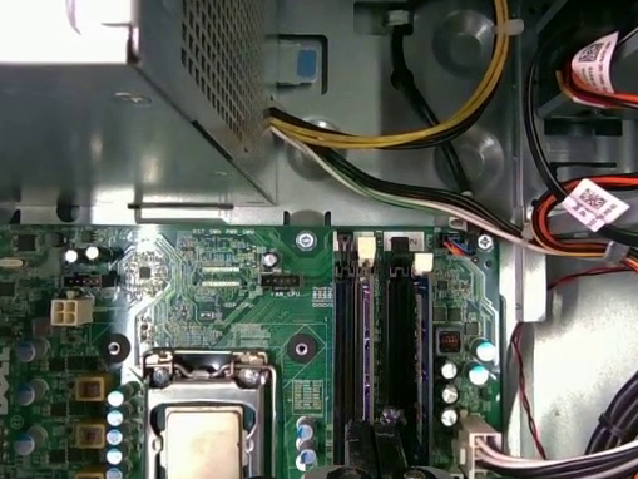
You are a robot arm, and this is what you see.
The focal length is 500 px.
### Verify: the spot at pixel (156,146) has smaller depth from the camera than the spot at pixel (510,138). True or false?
True.

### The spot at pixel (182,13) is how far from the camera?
Estimated at 83 millimeters.

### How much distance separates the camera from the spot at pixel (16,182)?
158 millimeters or so.

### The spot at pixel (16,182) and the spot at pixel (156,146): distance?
approx 78 millimeters

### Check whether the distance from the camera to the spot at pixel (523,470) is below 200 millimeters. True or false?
True.

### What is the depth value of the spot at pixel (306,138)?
188 millimeters or so.

